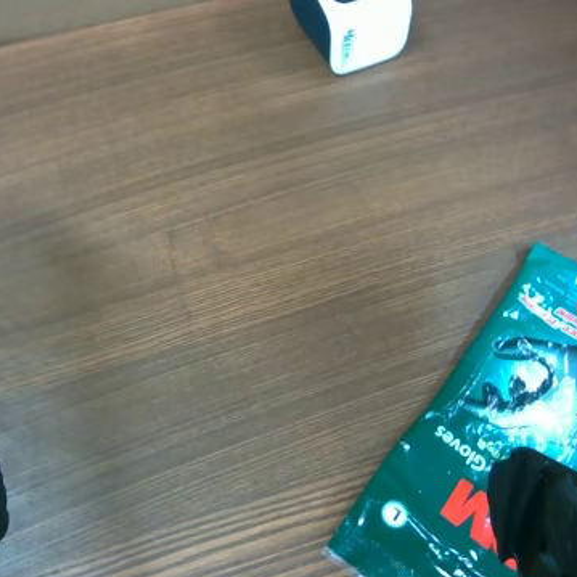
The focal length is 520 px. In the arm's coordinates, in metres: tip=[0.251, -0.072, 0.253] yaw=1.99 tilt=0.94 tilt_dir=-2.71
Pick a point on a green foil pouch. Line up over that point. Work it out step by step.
Green foil pouch: at (534, 394)
Going straight down, the gripper lands at: (255, 536)
Error right in the image ≈ 0.193 m
Error up in the image ≈ 0.091 m
Image right, in the arm's axes = (cos(yaw), sin(yaw)) = (cos(1.99), sin(1.99)) = (-0.407, 0.913)
Image up, in the arm's axes = (-sin(yaw), cos(yaw)) = (-0.913, -0.407)
Move = error right × image right + error up × image up = 0.193 × (-0.407, 0.913) + 0.091 × (-0.913, -0.407) = (-0.162, 0.139) m
Goal = tip + move = (0.251, -0.072) + (-0.162, 0.139) = (0.089, 0.067) m
Length of the move = √((-0.162)² + 0.139²) = 0.213 m
Lined up before moving (within 0.02 m)? 0.213 ≥ 0.02, so no
